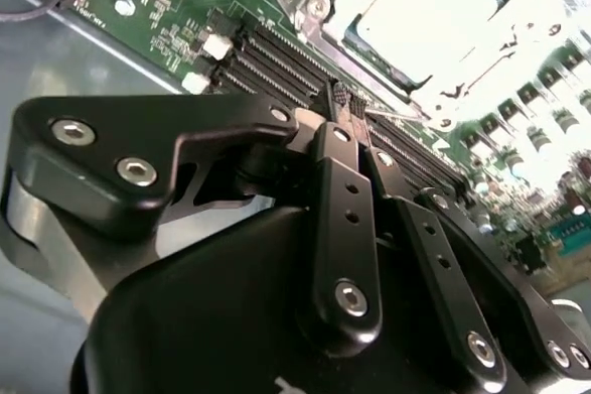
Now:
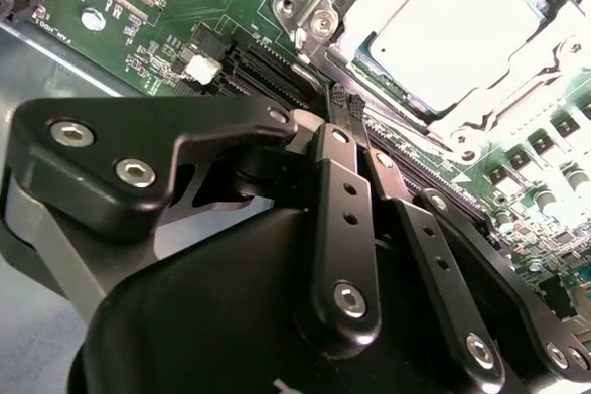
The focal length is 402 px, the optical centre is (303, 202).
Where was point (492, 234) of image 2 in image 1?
[469, 193]
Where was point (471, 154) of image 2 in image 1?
[448, 122]
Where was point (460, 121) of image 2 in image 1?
[437, 91]
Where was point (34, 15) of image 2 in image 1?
[75, 3]
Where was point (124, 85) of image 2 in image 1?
[149, 62]
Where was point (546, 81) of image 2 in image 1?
[508, 55]
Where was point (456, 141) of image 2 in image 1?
[434, 109]
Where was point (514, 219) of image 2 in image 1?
[490, 181]
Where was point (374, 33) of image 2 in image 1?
[359, 15]
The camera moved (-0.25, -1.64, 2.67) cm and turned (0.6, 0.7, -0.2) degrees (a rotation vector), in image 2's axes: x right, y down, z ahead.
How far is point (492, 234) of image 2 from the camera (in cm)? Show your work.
Match in image 1: (469, 193)
Lens distortion: small
With the camera's turn undone = (469, 193) rotated by (-0.6, -0.7, 0.2) degrees = (463, 198)
Parallax in y = 198 - 234 = -36 px
Pixels from centre = 198 - 202 = -4 px
Depth = (focal length * move down - pixels from centre * move ahead) / parallax = (402 * (-1.64) - (-4) * 2.67) / (-36) = (-659.28 - (-10.68)) / (-36) = -648.6 / (-36) = 18.0 cm
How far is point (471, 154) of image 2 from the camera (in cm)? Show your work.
Match in image 1: (448, 122)
Lens distortion: small
With the camera's turn undone = (448, 122) rotated by (-0.6, -0.7, 0.2) degrees = (442, 127)
Parallax in x = 442 - 471 = -29 px
Pixels from centre = 442 - 303 = 139 px
Depth = (focal length * move right - pixels from centre * move ahead) / parallax = (402 * (-0.25) - 139 * 2.67) / (-29) = (-100.5 - 371.13) / (-29) = -471.63 / (-29) = 16.3 cm
